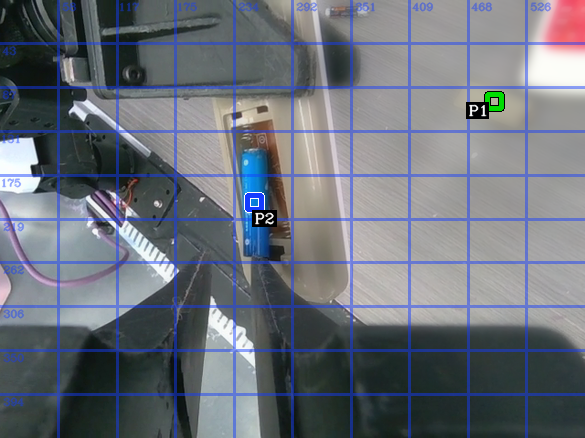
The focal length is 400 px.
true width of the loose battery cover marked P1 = 2.5cm
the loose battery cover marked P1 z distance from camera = 33.8cm
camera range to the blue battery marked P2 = 15.2cm
